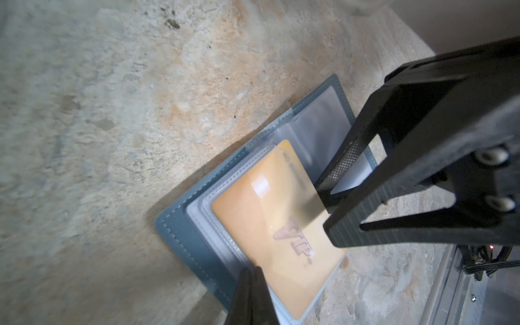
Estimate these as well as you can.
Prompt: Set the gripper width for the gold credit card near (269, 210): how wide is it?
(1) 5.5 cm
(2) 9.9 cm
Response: (1)

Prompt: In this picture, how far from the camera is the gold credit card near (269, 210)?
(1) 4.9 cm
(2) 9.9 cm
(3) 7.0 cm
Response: (2)

